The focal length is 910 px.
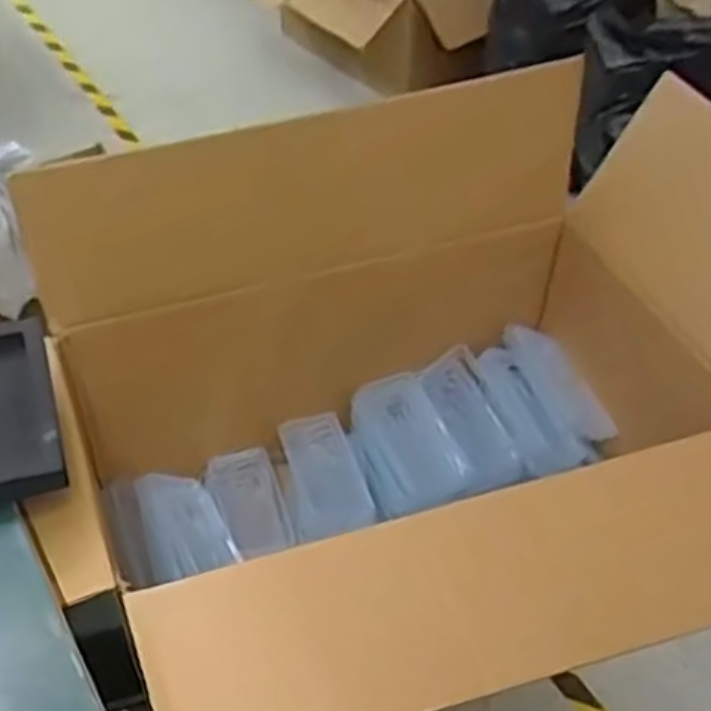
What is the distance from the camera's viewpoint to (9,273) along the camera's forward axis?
1.179 m

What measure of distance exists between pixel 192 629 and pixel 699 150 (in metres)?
0.683

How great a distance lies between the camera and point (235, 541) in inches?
42.85

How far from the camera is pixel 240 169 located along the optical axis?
1176 mm

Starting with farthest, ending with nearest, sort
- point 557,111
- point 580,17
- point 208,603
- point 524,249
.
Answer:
point 580,17, point 524,249, point 557,111, point 208,603

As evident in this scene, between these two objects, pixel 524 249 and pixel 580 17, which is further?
pixel 580 17

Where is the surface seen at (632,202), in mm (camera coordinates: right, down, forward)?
(289, -154, 1053)

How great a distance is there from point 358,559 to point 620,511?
0.242m

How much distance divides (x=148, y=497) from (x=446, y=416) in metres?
0.403

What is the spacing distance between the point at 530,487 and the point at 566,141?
1.356ft

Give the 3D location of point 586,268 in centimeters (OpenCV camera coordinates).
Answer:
(26.3, -9.3, 113.3)

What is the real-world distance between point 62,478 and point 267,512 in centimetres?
40.8

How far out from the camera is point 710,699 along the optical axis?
5.523 ft

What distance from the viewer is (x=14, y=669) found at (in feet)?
2.082

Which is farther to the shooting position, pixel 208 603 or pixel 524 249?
pixel 524 249

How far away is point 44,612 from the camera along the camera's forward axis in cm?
66.7

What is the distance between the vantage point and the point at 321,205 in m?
1.176

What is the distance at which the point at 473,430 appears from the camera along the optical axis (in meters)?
1.210

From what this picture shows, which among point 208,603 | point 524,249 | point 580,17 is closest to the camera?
point 208,603

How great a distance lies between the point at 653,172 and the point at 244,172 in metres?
0.469

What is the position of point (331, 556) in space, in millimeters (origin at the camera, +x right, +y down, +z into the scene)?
(-23, 190, 844)

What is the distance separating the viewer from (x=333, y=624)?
81.1 cm
